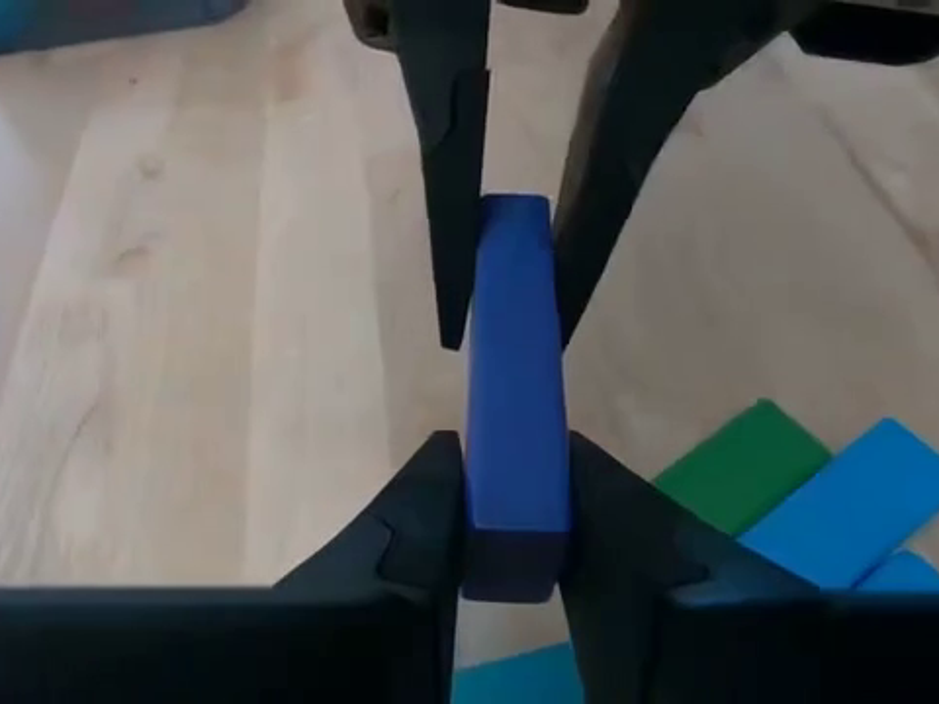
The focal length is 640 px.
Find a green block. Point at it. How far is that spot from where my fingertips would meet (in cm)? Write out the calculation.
Where the fingertips would meet: at (508, 469), depth ≈ 11.0 cm
Green block: at (760, 458), depth ≈ 16.9 cm
Ahead = object depth − fingertip depth = 16.9 − 11.0 = 5.9 cm
Right of the fingertips ≈ 7.3 cm
Down from the fingertips ≈ 0.8 cm
Distance = √(ahead² + right² + down²) = √(5.9² + 7.3² + 0.8²) = 9.4 cm
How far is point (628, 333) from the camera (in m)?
0.212
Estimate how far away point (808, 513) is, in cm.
15.8
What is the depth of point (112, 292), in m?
0.251
